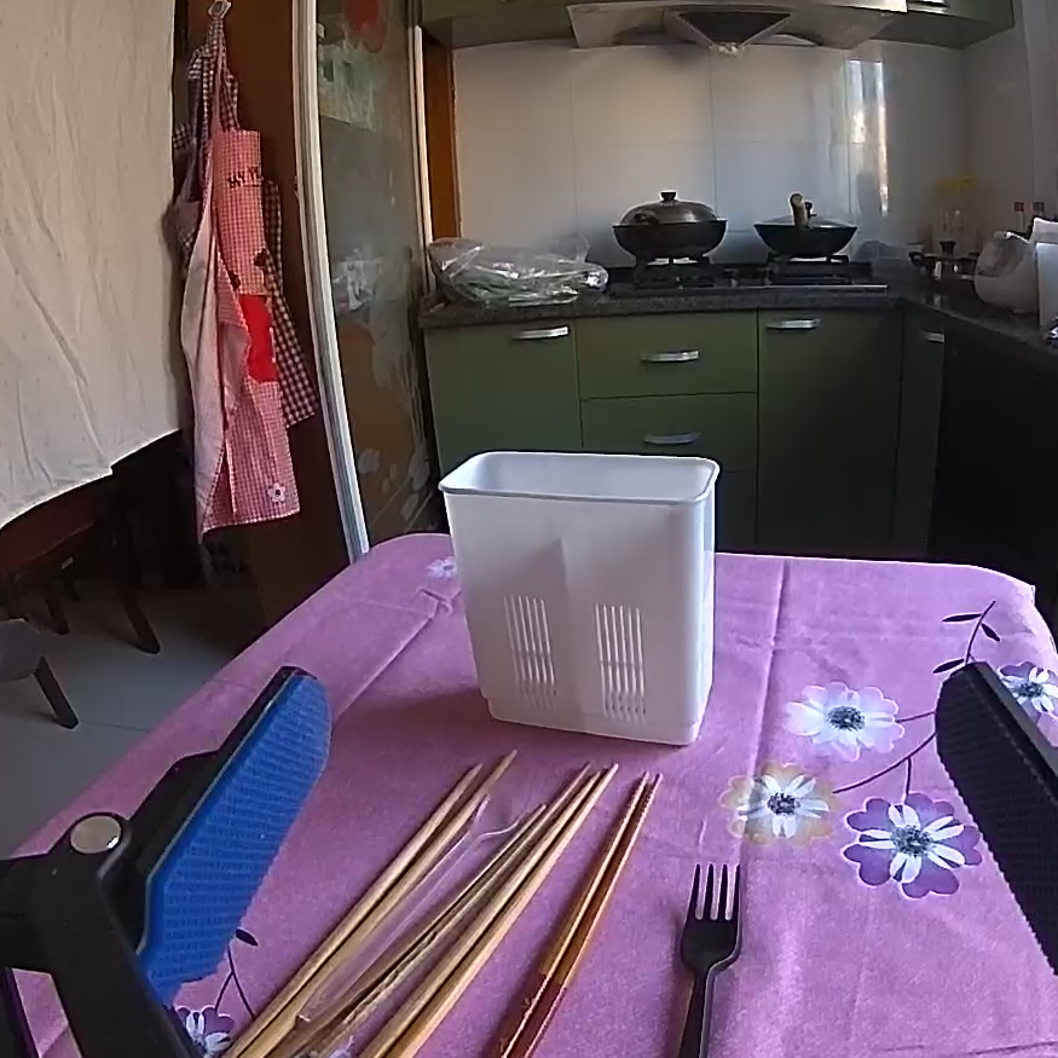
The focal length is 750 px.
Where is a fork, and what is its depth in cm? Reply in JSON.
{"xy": [697, 1018], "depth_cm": 23.9}
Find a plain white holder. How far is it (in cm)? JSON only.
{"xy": [585, 593], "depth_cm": 38.8}
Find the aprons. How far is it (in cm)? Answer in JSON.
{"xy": [242, 351], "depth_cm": 125.3}
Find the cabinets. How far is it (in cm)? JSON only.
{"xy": [664, 376], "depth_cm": 192.9}
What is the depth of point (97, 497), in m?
1.62
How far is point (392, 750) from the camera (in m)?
0.42
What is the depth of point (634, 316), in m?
1.87
